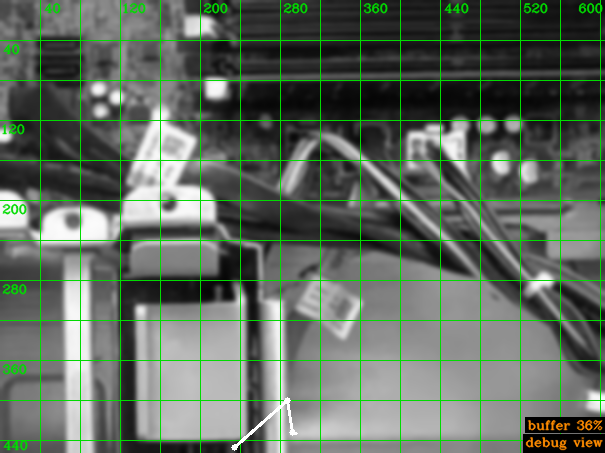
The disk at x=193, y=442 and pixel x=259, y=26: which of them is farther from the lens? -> pixel x=259, y=26
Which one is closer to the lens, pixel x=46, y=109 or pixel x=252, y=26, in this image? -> pixel x=46, y=109
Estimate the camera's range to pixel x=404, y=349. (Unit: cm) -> 33.2 centimetres
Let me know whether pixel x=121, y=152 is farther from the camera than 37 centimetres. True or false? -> false
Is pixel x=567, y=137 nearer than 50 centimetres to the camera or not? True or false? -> true
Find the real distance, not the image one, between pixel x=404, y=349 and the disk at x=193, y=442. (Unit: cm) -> 17.3 centimetres
